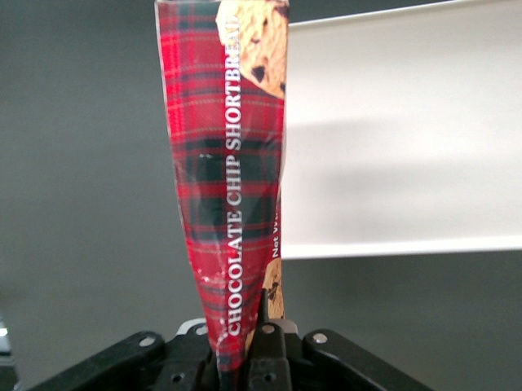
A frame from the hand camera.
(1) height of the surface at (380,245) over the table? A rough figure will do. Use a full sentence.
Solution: Relative to the table, the height of the surface at (380,245) is 0 mm.
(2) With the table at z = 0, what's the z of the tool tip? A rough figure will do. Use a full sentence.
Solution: To bring its tips level with the table, the hand must descend 232 mm.
